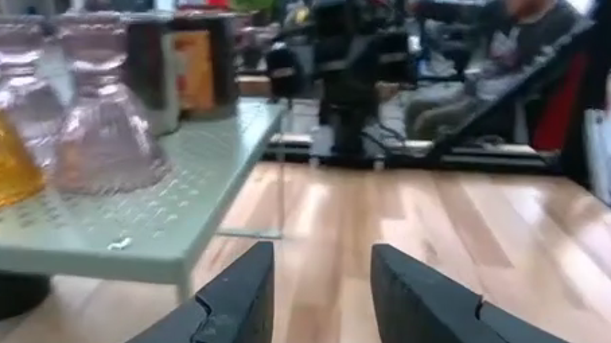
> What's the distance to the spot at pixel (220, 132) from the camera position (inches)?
14.6
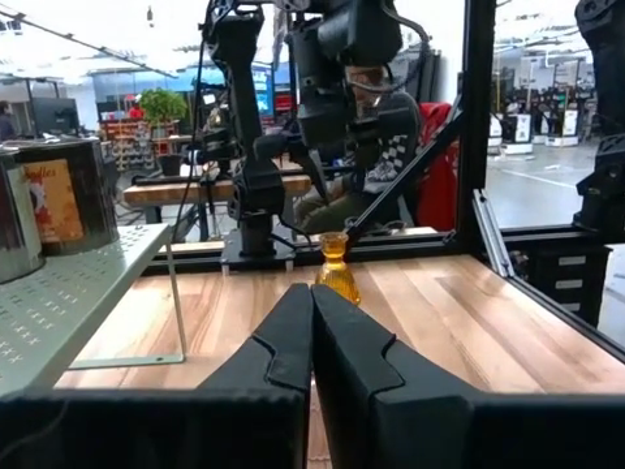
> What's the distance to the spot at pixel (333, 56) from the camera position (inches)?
17.6
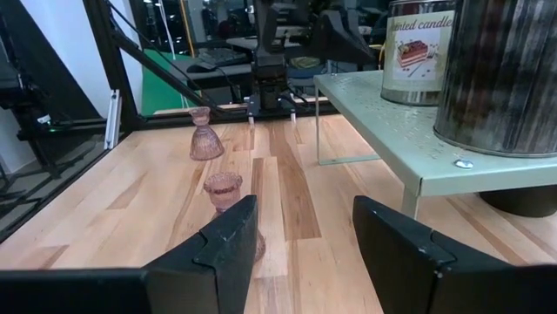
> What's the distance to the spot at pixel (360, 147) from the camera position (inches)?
21.4
